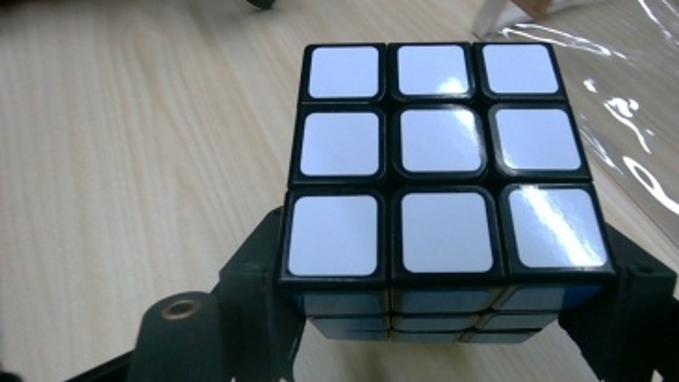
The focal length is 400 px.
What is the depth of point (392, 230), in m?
0.062
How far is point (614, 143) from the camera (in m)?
0.184
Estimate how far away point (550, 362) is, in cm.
13.4
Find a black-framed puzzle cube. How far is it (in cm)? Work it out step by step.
Location: (446, 243)
Edges: (288, 192), (594, 192)
Span in pixels = 594 − 288 = 306 px
Physical span ≈ 5.0 cm
Depth = focal length × physical span ÷ span in pixels = 400 × 5.0 ÷ 306 = 6.5 cm
